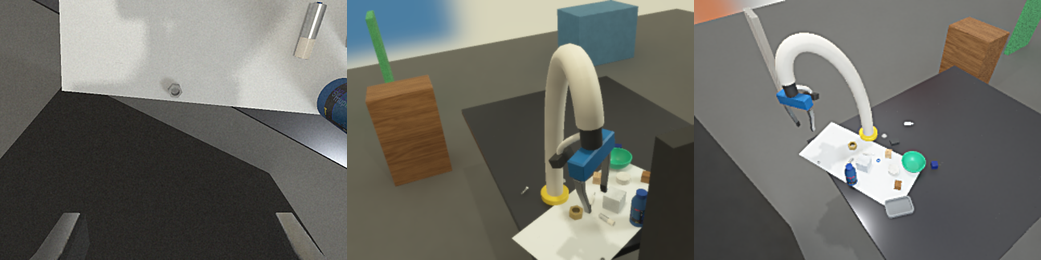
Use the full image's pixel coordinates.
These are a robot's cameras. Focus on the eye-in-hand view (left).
> What's the range from the camera to the battery?
27.8 cm
> I'm aiming for the battery: left or right from here?
Right
> how far do the fingers have to go forward to get to the nut
21.0 cm
